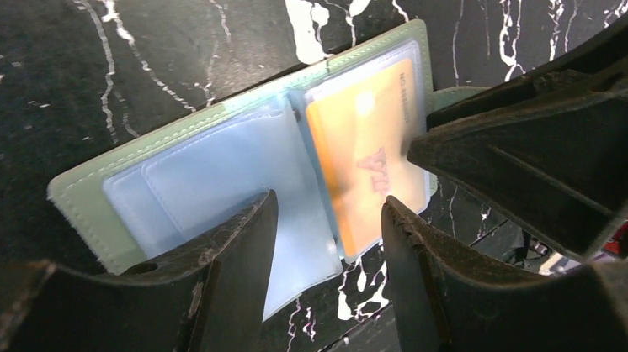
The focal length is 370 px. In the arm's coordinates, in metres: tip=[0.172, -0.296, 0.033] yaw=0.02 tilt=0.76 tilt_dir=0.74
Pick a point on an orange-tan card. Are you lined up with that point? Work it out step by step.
Orange-tan card: at (366, 124)
Spot straight below the gripper: (307, 187)
Offset right in the image ≈ 0.027 m
Offset up in the image ≈ 0.026 m
Image right, in the arm's axes = (cos(yaw), sin(yaw)) = (cos(0.02), sin(0.02)) = (1.000, 0.020)
Image up, in the arm's axes = (-sin(yaw), cos(yaw)) = (-0.020, 1.000)
Move = offset right · image right + offset up · image up = 0.027 · (1.000, 0.020) + 0.026 · (-0.020, 1.000) = (0.026, 0.027) m
New position = tip + move = (0.172, -0.296) + (0.026, 0.027) = (0.198, -0.269) m
Length of the move = √(0.026² + 0.027²) = 0.037 m
Lined up (within 0.02 m)? 0.037 ≥ 0.02, so no
